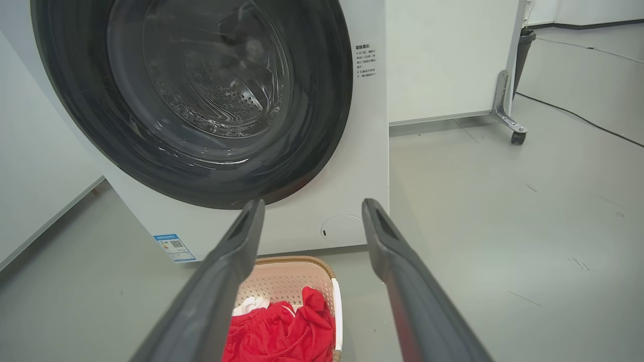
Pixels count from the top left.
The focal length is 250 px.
Q1. Find the real distance, not the image one, between the basket at x=286, y=281 and pixel x=230, y=97. Measure in cm. Leave out the unit.
A1. 37.8

Q2. What's the depth of the basket at x=286, y=281 in this frame (cm)? Leave out the unit.
A2. 51.3

Q3. please estimate depth for pixel x=168, y=296
Measure in cm. Leave out the unit.
A3. 65.6

Q4. Find the depth of pixel x=546, y=270. Measure in cm. Leave out the unit.
A4. 52.2

Q5. Report the depth difference of pixel x=62, y=232 with respect to pixel x=230, y=97. Measure in cm. Leave out the unit.
A5. 59.3

